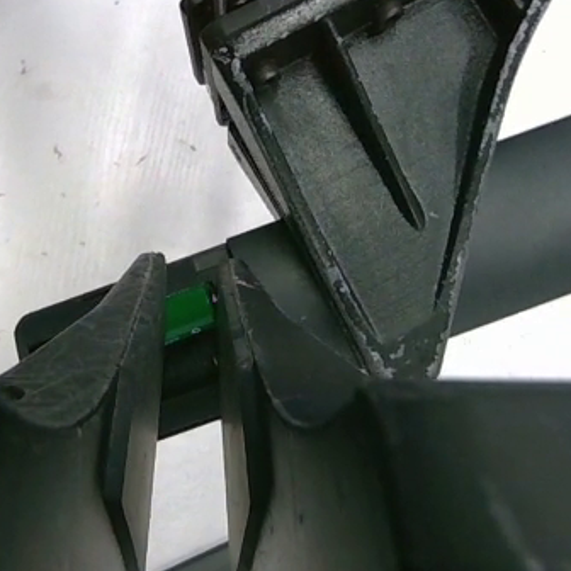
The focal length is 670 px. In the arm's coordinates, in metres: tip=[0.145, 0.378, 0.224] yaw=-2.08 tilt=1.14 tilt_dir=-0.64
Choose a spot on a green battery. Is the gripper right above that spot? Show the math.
Green battery: pixel (189, 310)
Going straight down, the gripper lands at: (188, 277)
Error right in the image ≈ -0.001 m
Error up in the image ≈ -0.008 m
Image right, in the arm's axes = (cos(yaw), sin(yaw)) = (cos(-2.08), sin(-2.08)) = (-0.487, -0.873)
Image up, in the arm's axes = (-sin(yaw), cos(yaw)) = (0.873, -0.487)
Move = error right × image right + error up × image up = -0.001 × (-0.487, -0.873) + (-0.008) × (0.873, -0.487) = (-0.006, 0.005) m
Target = tip + move = (0.145, 0.378) + (-0.006, 0.005) = (0.139, 0.383) m
Distance to move = √((-0.006)² + 0.005²) = 0.008 m
Lined up (within 0.02 m)? 0.008 < 0.02, so yes
